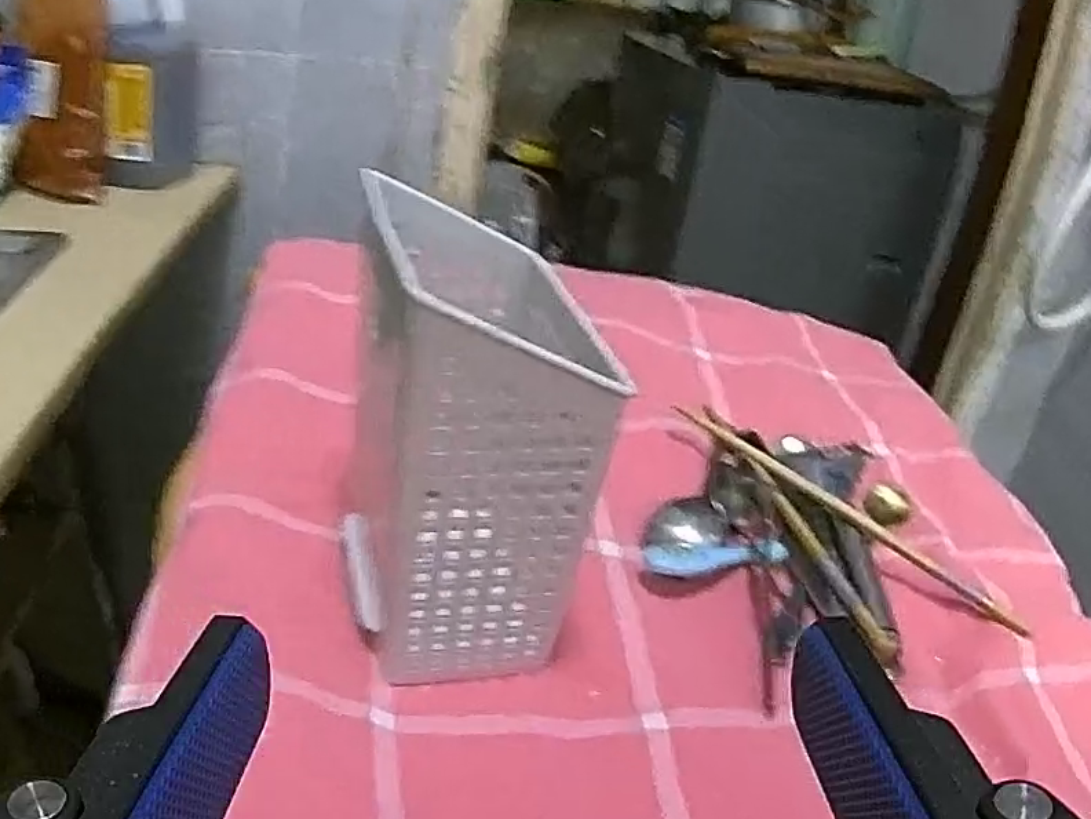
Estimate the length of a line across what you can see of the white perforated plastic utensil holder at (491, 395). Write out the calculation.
Real size ≈ 17.6 cm
Edges: (474, 675), (501, 236)
Apparent size = sqrt((501 - 474)^2 + (675 - 236)^2) = 440 px
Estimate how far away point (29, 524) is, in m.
0.817
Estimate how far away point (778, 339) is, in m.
0.633
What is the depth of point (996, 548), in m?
0.448
